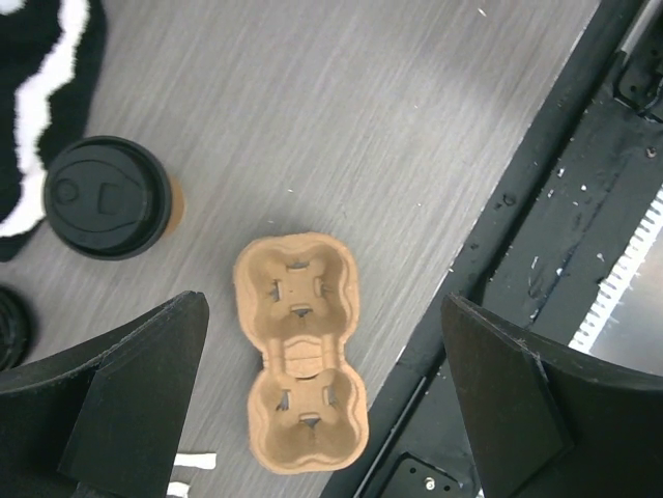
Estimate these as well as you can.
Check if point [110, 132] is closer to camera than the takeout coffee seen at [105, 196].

No

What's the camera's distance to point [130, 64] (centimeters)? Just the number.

37.2

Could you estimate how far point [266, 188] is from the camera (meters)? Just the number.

0.386

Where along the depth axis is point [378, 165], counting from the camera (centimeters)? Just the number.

39.1

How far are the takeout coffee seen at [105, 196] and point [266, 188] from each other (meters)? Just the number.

0.144

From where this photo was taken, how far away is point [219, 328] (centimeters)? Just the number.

39.0

